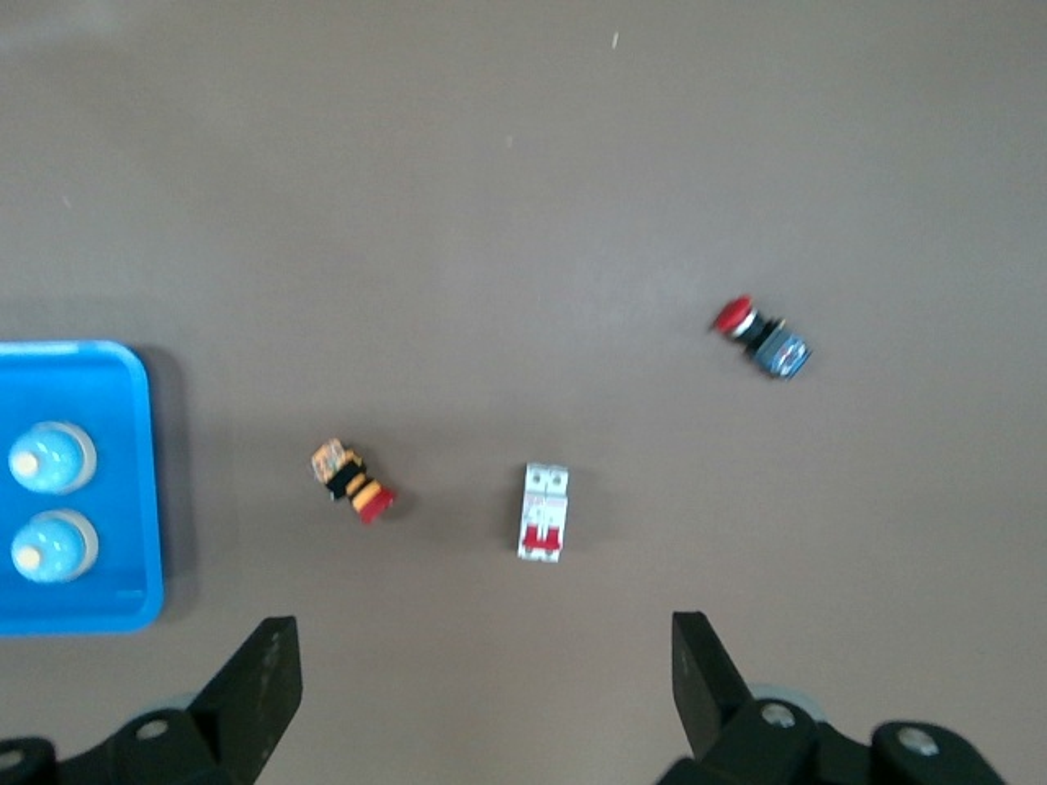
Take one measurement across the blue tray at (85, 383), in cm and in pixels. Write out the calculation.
Actual size ≈ 26.2 cm
Opposite edges: (81, 342), (81, 632)
Apparent size = 632 - 342 = 290 px
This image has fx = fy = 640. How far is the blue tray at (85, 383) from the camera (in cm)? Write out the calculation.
Distance = focal length × actual size / apparent size = 640 × 26.2 / 290 = 57.8 cm
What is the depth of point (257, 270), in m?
0.572
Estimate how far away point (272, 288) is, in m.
0.573
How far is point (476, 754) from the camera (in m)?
0.607
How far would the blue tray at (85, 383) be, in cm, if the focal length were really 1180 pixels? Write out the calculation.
Distance = focal length × actual size / apparent size = 1180 × 26.2 / 290 = 106.6 cm
